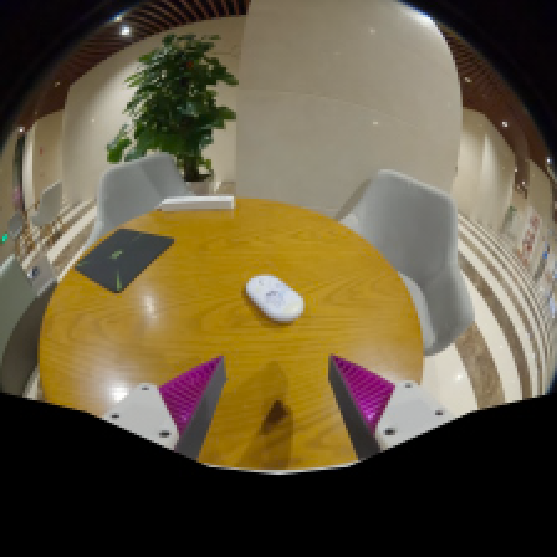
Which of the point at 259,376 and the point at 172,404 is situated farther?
the point at 259,376

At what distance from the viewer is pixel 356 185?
3.499ft

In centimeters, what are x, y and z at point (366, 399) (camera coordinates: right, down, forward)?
(4.6, 6.3, 9.4)

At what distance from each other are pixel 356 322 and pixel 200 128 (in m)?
1.46

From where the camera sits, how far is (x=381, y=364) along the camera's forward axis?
0.855 feet

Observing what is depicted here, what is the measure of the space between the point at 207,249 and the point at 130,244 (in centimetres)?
21.9

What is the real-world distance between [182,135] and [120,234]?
1205 millimetres

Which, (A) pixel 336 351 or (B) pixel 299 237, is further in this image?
(B) pixel 299 237

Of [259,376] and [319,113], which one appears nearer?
[259,376]

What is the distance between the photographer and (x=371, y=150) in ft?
3.05

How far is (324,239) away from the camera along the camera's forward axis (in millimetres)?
505

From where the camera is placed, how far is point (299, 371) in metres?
0.25

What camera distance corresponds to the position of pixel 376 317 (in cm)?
32.8

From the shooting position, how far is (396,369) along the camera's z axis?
25.3 cm

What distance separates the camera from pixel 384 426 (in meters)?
0.07

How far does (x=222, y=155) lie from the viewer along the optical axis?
10.840ft

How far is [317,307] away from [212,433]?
239 millimetres

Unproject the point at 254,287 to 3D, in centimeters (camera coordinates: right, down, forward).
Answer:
(-3.7, 1.5, 34.0)

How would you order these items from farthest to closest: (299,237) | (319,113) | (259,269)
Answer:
(319,113) > (299,237) > (259,269)

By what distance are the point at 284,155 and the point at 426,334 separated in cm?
100.7

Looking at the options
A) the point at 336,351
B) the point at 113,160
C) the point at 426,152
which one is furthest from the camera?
the point at 113,160

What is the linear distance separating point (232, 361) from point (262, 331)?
0.06 m

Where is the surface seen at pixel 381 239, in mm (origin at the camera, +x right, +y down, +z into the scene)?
(517, -190, 1000)
